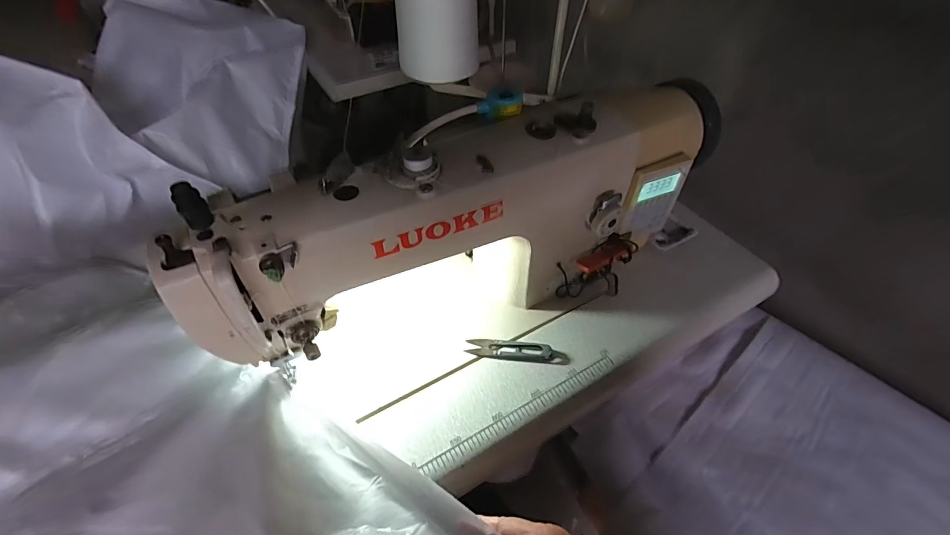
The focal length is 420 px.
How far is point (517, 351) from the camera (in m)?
0.49
